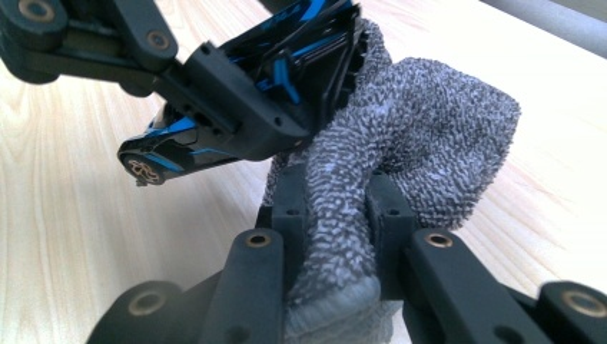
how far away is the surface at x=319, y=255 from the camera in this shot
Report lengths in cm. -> It's roughly 7 cm from the lens.
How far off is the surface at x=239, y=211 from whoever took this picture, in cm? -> That's 22 cm.
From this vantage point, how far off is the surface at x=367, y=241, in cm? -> Approximately 8 cm.
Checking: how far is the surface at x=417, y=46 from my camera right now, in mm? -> I'd say 337 mm.
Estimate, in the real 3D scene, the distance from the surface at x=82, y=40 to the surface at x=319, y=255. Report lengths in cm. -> Around 7 cm, point to point.
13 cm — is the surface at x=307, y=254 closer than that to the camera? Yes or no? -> yes
